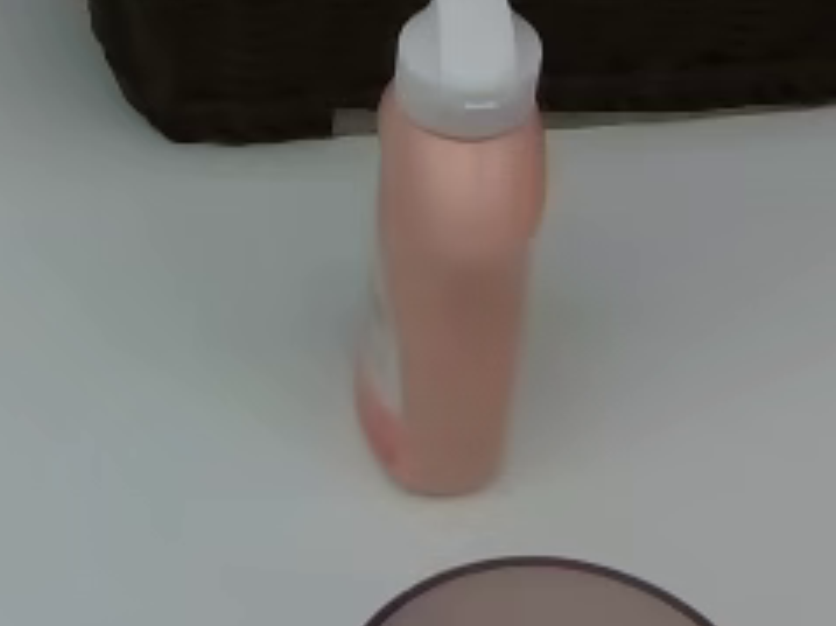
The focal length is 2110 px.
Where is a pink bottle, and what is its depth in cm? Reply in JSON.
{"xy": [459, 127], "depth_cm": 40.7}
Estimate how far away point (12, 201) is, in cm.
53.2
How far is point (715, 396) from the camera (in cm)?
49.1
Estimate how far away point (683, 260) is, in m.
0.520
